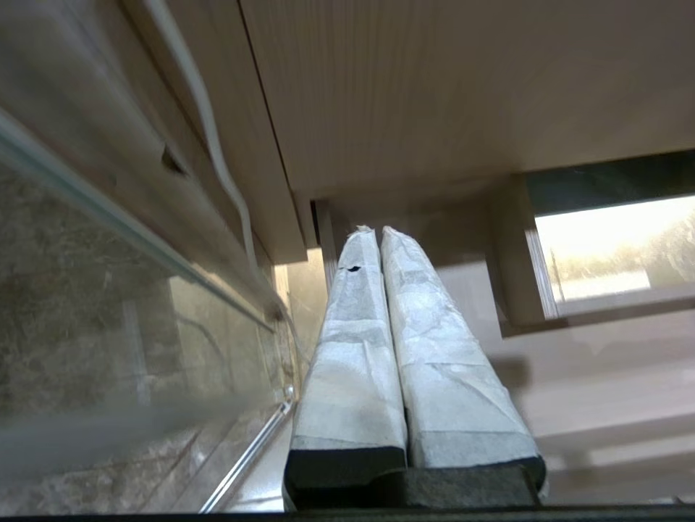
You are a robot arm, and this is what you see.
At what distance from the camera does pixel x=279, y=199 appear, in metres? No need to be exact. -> About 0.44 m.
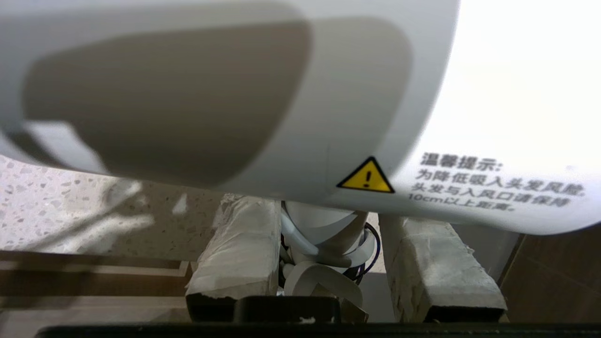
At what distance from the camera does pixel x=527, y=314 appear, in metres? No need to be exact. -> About 0.78 m.
